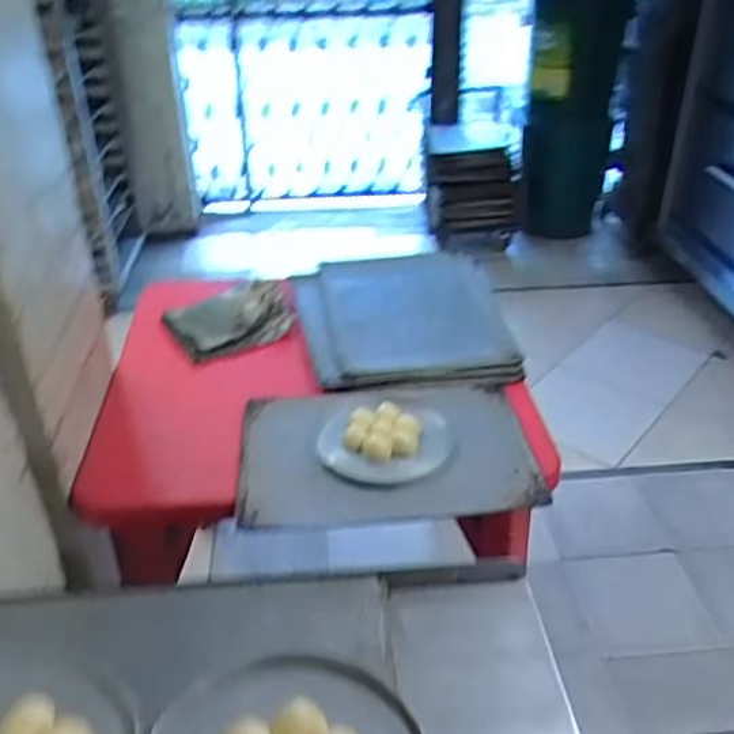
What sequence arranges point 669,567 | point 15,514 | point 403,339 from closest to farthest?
point 15,514, point 403,339, point 669,567

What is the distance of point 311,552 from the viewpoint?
1.111 meters

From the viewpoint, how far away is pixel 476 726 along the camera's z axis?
2.177ft

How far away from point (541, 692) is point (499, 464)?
1.709 ft

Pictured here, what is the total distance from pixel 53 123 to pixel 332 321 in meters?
0.642

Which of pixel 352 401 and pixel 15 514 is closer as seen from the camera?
pixel 15 514

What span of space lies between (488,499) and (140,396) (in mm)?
696

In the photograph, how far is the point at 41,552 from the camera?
1103mm

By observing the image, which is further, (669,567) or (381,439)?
(669,567)

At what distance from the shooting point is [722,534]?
199.0 cm

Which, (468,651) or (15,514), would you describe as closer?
(468,651)

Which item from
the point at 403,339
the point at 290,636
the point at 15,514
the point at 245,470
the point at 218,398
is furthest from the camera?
the point at 403,339

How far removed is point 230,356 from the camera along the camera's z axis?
4.871 feet

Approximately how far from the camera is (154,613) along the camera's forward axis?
28.32 inches

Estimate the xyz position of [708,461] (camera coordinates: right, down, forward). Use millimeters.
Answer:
(967, 267, 2190)

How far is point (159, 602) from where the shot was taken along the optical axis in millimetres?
729

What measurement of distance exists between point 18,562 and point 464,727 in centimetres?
71.0

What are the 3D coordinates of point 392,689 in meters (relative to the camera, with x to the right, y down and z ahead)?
(0.021, 0.264, 0.634)

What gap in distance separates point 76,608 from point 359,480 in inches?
20.52

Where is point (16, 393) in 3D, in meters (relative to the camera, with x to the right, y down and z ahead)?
(-0.465, 0.035, 1.029)

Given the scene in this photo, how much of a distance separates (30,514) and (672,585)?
58.26 inches

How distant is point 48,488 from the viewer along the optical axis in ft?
3.619

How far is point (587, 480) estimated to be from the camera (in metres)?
2.144
